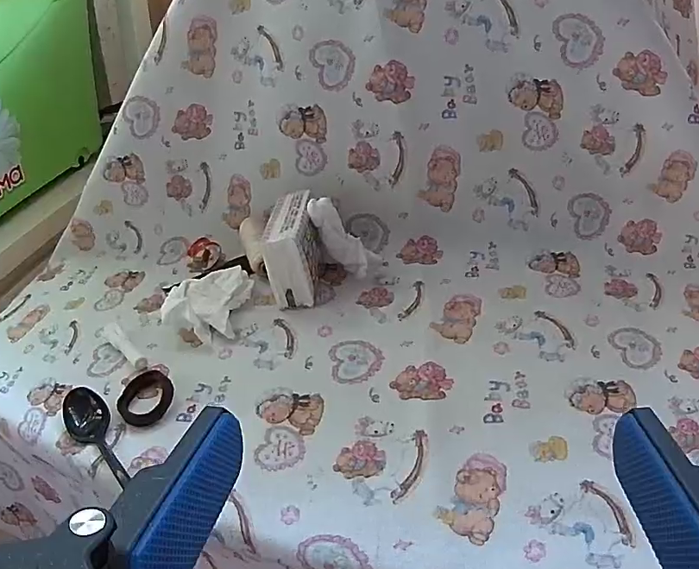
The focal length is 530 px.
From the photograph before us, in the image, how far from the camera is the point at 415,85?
1.106 feet

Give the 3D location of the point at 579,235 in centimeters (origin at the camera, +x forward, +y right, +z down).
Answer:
(36.2, 16.8, -3.6)

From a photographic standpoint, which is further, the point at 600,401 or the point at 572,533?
the point at 600,401

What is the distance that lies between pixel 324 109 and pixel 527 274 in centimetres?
18.5

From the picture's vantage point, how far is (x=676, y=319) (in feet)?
0.951

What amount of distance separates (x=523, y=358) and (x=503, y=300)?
5.7 cm

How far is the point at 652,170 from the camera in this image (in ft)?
1.008

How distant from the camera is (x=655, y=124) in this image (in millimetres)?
285

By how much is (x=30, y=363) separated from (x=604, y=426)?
37.1cm

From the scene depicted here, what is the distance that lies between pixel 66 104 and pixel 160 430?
450 millimetres

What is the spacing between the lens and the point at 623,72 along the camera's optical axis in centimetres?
27.8

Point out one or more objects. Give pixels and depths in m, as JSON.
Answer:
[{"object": "cloth-covered chair seat", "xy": [516, 291], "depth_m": 0.338}]

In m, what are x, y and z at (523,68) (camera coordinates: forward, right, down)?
(0.310, 0.109, -0.140)

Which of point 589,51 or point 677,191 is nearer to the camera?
point 589,51

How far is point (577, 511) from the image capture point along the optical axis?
201 mm

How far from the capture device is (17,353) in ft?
1.117

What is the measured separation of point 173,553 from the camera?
8.0cm

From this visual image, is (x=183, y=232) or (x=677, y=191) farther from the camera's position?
(x=183, y=232)
